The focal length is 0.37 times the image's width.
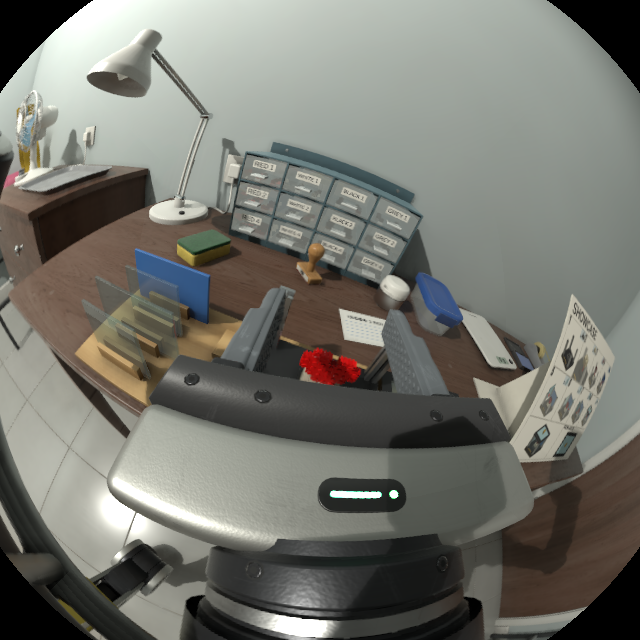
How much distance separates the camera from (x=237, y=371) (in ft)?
0.209

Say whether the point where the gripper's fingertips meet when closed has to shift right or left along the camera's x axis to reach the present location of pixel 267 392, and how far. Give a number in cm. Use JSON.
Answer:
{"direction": "left", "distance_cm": 2.4}

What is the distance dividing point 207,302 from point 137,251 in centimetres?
12.4

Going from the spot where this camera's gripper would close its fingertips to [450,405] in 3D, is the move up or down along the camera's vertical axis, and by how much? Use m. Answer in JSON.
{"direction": "down", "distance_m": 0.032}

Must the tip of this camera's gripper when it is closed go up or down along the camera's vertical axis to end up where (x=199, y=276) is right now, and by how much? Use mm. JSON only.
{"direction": "up", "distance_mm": 45}

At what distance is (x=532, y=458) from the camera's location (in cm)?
27.3

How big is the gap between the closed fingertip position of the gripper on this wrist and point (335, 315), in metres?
0.261

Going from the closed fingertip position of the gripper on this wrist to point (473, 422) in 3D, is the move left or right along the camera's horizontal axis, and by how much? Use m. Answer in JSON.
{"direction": "right", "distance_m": 0.038}

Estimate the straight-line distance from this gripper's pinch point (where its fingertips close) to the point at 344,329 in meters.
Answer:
0.239

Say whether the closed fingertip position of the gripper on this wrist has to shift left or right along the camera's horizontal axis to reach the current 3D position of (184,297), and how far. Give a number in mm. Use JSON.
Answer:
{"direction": "left", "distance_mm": 184}

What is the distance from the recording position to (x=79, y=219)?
360 mm

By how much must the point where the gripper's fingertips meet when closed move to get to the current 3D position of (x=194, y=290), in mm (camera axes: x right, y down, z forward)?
(-163, -31, 106)

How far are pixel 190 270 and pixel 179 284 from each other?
0.032 metres

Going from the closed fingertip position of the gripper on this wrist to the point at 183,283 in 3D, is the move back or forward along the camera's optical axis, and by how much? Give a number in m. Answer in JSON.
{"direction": "forward", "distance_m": 0.102}

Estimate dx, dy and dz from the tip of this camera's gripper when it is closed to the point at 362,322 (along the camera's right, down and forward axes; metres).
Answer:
(0.066, 0.009, 0.268)

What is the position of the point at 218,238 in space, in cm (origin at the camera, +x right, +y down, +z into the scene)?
(-20.0, -16.0, 41.7)

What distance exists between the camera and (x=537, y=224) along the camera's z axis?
0.458 metres

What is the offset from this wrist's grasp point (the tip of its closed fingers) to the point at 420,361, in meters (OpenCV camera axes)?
(0.037, 0.024, -0.049)

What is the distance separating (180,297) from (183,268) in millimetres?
47

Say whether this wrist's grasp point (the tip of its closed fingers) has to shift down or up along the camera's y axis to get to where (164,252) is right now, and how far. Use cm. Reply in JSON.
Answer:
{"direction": "up", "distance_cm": 12.8}
